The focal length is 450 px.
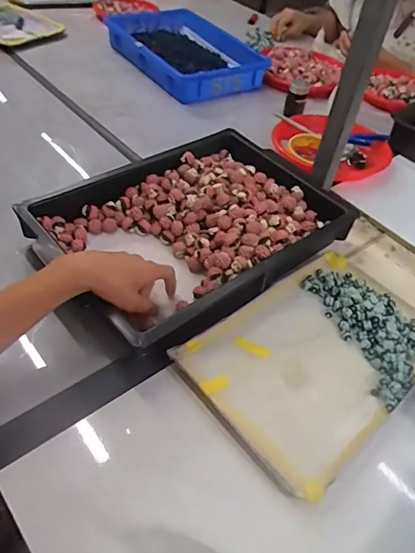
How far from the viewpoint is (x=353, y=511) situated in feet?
1.39

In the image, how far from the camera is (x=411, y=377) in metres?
0.52

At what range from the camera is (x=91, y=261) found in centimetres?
44.9

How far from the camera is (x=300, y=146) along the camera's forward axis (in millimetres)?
847

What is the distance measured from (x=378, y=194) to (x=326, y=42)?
0.65 meters

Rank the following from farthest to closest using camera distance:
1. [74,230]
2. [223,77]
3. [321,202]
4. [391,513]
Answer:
1. [223,77]
2. [321,202]
3. [74,230]
4. [391,513]

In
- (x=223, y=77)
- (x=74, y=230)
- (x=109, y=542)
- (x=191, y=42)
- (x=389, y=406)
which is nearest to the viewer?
(x=109, y=542)

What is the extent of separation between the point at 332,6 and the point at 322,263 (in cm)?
112.0

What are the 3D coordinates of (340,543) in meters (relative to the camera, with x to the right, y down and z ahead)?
(0.119, 0.239, 0.402)

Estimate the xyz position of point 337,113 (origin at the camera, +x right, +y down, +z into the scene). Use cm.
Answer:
(18.8, -23.6, 65.5)

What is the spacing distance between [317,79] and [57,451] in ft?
3.26

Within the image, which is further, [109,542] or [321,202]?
[321,202]

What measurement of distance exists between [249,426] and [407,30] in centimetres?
123.9

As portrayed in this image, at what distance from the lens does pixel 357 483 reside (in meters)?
0.44

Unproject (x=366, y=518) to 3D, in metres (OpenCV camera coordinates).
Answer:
(0.148, 0.226, 0.419)

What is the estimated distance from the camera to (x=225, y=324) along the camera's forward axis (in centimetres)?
53.5

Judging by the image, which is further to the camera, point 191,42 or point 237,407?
point 191,42

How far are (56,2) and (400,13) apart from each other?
3.189 ft

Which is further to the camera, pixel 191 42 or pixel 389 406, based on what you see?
pixel 191 42

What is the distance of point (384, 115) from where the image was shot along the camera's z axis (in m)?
1.04

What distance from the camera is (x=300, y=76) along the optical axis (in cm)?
106.2

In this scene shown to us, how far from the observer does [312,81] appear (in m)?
1.07

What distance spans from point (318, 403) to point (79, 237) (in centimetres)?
37.4
